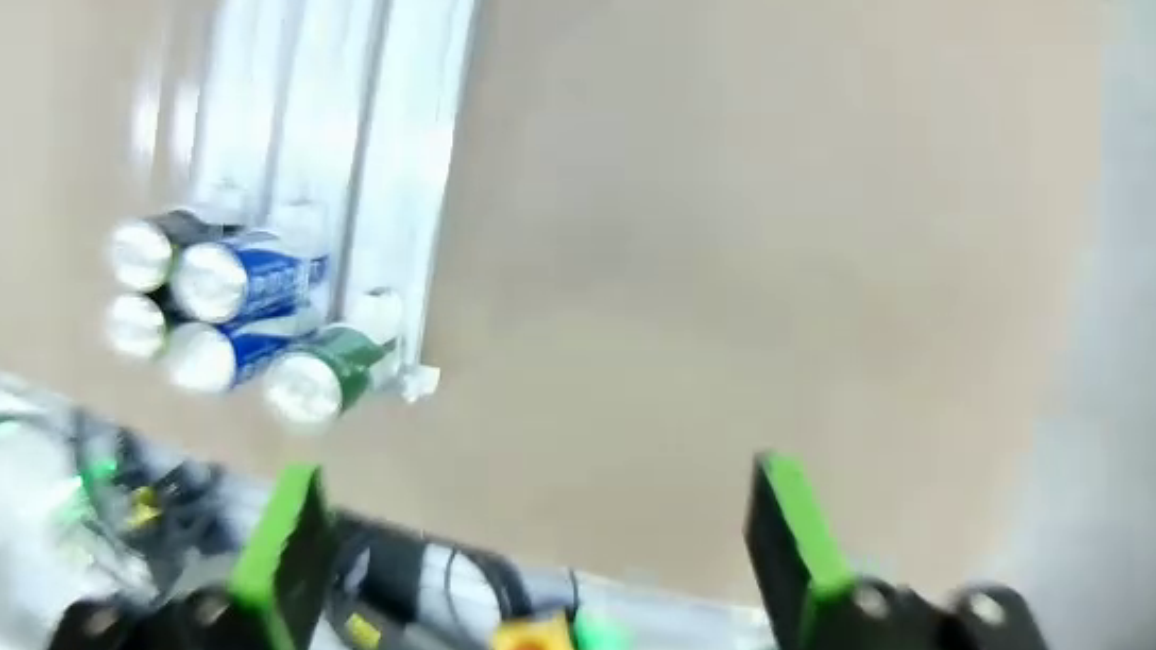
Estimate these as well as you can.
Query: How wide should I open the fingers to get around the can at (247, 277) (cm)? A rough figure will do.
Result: About 6cm
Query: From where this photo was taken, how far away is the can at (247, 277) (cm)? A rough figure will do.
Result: About 46cm
